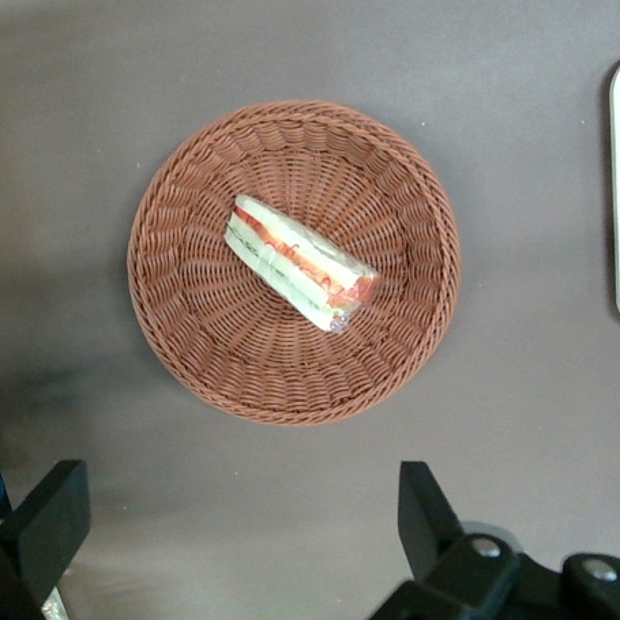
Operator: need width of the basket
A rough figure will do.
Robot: 29 cm, roughly.
